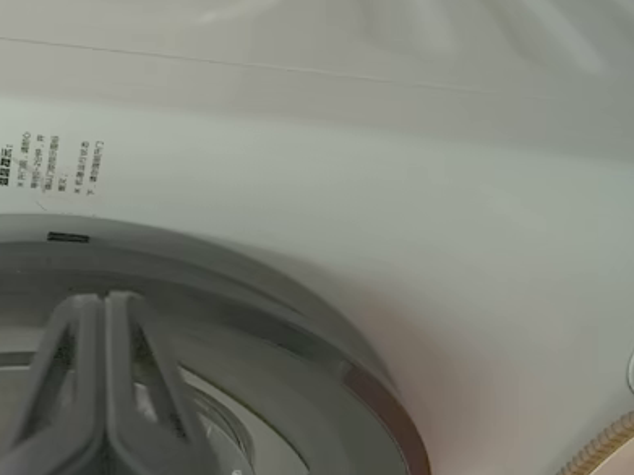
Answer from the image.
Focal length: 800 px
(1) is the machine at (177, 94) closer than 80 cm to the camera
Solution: Yep
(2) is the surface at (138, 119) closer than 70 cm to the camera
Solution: Yep
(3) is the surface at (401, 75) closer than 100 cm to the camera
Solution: Yep
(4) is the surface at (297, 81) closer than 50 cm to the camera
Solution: Yep
